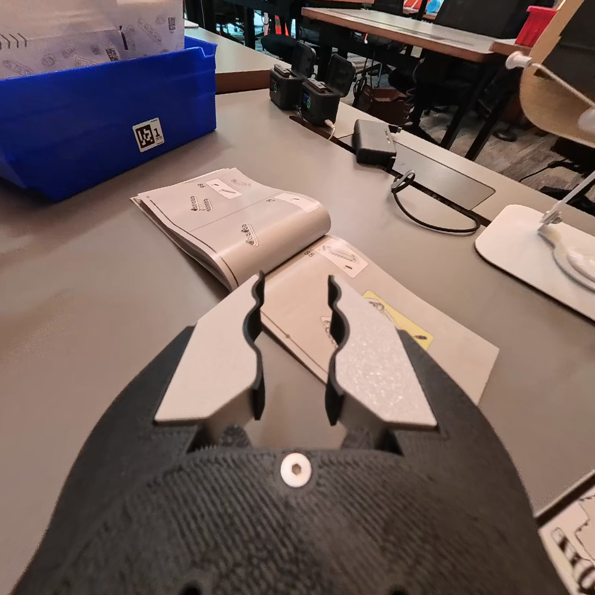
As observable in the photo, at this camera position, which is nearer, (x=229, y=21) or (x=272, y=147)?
(x=272, y=147)

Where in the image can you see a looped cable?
(428, 222)

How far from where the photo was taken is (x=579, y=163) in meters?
1.329

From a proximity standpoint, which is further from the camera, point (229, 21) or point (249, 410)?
point (229, 21)

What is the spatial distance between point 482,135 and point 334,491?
205.7 centimetres

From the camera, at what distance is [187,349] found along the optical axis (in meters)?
0.083

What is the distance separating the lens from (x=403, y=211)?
31.8 centimetres

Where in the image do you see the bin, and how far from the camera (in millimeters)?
[80,112], 243 millimeters

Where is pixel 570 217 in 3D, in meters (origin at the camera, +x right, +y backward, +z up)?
(0.391, -0.357, 0.114)

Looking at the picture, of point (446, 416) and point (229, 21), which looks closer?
point (446, 416)

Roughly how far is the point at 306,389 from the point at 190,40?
19.23 inches

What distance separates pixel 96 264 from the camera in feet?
0.731

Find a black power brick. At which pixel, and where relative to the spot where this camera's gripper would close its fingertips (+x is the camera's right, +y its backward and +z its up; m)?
(373, 141), offset (0.122, -0.246, 0.234)

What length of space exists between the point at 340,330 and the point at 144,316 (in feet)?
0.549

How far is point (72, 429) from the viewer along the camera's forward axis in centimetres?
14.8

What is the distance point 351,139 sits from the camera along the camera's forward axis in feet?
1.482

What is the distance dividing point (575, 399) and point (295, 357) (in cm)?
21.5

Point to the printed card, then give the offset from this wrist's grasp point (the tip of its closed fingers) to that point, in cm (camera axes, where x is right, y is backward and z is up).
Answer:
[573,540], offset (15.3, 1.4, -15.0)

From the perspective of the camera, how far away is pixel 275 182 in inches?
13.28

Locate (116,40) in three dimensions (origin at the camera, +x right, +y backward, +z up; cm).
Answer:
(-19.2, -26.5, 27.3)

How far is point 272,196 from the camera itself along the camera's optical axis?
27.3cm
